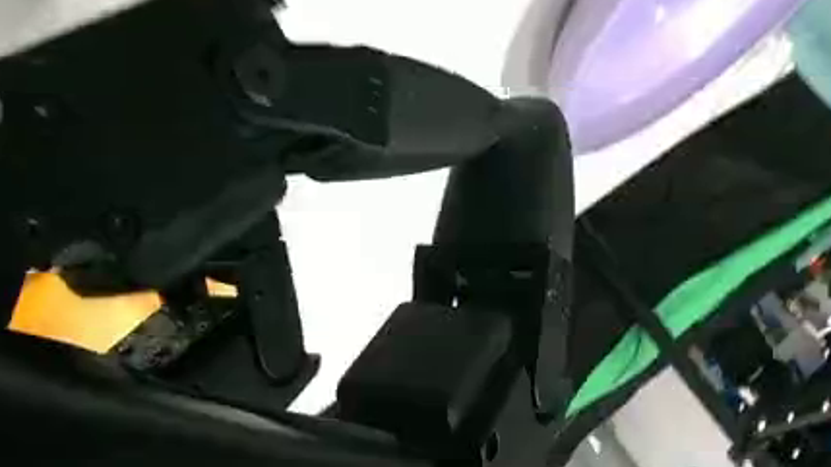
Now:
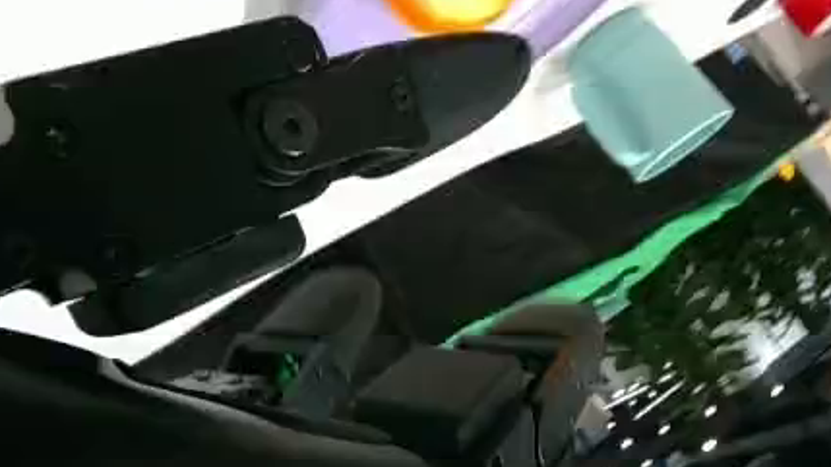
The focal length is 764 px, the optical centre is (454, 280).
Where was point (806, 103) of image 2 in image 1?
out of view
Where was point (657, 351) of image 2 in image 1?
out of view
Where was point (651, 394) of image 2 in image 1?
out of view
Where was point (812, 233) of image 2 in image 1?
out of view
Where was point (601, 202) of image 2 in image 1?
[814, 137]
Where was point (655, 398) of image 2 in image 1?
out of view
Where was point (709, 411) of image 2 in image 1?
out of view
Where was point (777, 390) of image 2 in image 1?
out of view
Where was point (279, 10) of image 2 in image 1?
[537, 56]
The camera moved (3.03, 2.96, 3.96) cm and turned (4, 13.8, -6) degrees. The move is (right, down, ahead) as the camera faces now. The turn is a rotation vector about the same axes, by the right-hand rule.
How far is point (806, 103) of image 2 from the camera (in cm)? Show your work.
Same point in image 1: out of view, so can't triangulate
Depth by eye ≈ 117.2 cm
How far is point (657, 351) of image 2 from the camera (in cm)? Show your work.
Same point in image 1: out of view, so can't triangulate
Depth by eye ≈ 471.9 cm
